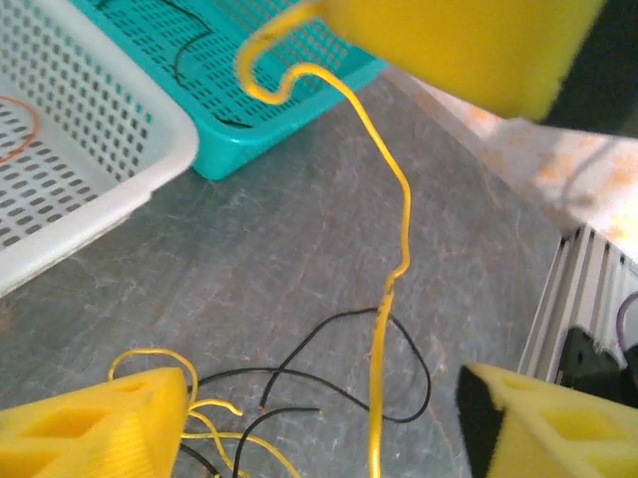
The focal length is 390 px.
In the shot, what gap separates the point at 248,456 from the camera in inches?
10.85

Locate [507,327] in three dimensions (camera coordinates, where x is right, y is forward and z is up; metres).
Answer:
(0.217, 0.437, -0.098)

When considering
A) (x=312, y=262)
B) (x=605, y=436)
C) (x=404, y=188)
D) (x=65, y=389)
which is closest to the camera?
(x=605, y=436)

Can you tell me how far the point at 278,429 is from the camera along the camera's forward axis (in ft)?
0.959

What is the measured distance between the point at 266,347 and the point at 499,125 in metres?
0.508

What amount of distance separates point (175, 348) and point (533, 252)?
46.7 centimetres

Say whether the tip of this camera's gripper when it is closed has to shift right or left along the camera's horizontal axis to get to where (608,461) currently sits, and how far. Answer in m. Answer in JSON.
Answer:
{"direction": "right", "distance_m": 0.042}

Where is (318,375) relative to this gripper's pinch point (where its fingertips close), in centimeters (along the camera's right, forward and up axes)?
(0.2, 23.1, -7.8)

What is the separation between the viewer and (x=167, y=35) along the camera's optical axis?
44.9 cm

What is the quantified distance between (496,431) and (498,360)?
0.381 m

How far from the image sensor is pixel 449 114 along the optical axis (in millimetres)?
636

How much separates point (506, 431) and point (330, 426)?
0.868 ft

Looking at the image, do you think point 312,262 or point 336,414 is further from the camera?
point 312,262

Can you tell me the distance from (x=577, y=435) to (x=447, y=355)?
13.20 inches

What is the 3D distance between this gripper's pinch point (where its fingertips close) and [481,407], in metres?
0.036

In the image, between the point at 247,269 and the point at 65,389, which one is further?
the point at 247,269

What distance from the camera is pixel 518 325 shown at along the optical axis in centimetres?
44.5

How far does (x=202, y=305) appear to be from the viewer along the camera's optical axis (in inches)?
12.44

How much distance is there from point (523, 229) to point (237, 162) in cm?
40.9

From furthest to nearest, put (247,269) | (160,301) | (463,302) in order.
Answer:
1. (463,302)
2. (247,269)
3. (160,301)

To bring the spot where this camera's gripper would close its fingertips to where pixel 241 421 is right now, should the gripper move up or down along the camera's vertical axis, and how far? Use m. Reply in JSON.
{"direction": "down", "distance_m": 0.098}

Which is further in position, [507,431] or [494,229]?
[494,229]

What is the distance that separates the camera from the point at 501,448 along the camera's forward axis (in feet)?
0.236

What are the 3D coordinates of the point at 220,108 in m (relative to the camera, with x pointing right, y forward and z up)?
(-0.101, 0.424, 0.143)

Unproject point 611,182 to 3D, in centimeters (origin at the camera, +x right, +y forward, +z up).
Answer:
(43.0, 56.2, 8.3)

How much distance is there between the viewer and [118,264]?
0.305 meters

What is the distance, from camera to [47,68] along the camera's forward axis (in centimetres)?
30.0
